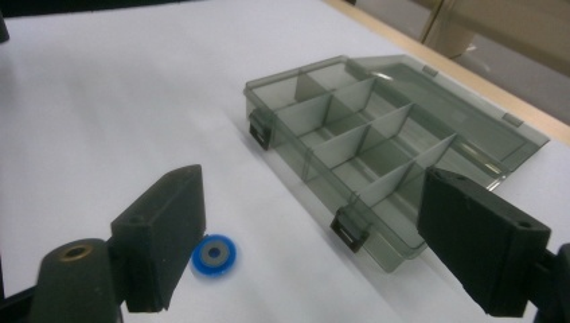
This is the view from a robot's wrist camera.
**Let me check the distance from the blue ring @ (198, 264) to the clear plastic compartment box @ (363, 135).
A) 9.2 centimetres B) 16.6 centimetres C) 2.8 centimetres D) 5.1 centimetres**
B

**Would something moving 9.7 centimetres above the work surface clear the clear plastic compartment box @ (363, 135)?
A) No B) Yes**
B

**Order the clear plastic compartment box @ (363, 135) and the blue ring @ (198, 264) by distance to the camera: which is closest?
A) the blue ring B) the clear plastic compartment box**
A

